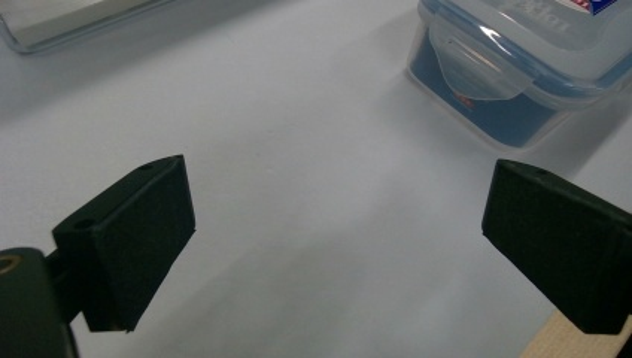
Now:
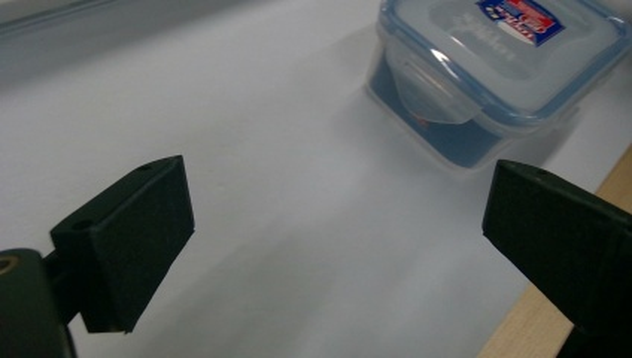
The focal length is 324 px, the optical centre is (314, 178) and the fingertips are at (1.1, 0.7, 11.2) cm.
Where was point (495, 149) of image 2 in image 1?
[549, 125]
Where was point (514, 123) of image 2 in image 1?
[572, 93]
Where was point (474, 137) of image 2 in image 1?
[525, 113]
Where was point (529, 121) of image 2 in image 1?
[589, 91]
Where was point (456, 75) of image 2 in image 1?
[505, 48]
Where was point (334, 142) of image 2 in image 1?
[376, 126]
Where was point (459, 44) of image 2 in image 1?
[509, 18]
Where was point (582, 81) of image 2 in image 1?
out of view
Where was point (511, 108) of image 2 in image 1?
[567, 78]
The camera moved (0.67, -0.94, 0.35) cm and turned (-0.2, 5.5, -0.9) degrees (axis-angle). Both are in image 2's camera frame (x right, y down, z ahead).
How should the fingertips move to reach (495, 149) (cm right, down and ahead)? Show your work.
In image 1: (549, 125)
Lens distortion: small
With the camera's turn undone = (549, 125) rotated by (0.2, -5.5, 0.9) degrees = (505, 130)
Shift in y = 130 - 149 = -19 px
Pixels from centre = 130 - 178 = -48 px
Depth = (focal length × move down - pixels from centre × move ahead) / shift = (324 × (-0.94) - (-48) × 0.35) / (-19) = (-304.56 - (-16.8)) / (-19) = -287.76 / (-19) = 15.1 cm
Right of the camera = (x - centre x) × depth / focal length = (495 - 314) × 15.1 / 324 = 8.4 cm
Down from the camera = (y - centre y) × depth / focal length = (149 - 178) × 15.1 / 324 = -1.4 cm
From the fingertips = (right, down, depth) - fingertips = (8.4, -1.4, 15.1) - (1.1, 0.7, 11.2) = (7.3, -2.1, 3.9) cm
Between the fingers? no
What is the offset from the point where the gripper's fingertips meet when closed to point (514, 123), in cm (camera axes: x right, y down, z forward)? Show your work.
In image 1: (572, 93)
Lens distortion: small
With the camera's turn undone = (572, 93) rotated by (0.2, -5.5, 0.9) degrees = (526, 101)
Shift in y = 101 - 123 = -22 px
Pixels from centre = 101 - 178 = -77 px
Depth = (focal length × move down - pixels from centre × move ahead) / shift = (324 × (-0.94) - (-77) × 0.35) / (-22) = (-304.56 - (-26.95)) / (-22) = -277.61 / (-22) = 12.6 cm
Right of the camera = (x - centre x) × depth / focal length = (514 - 314) × 12.6 / 324 = 7.8 cm
Down from the camera = (y - centre y) × depth / focal length = (123 - 178) × 12.6 / 324 = -2.1 cm
From the fingertips = (right, down, depth) - fingertips = (7.8, -2.1, 12.6) - (1.1, 0.7, 11.2) = (6.7, -2.8, 1.4) cm
Between the fingers? no
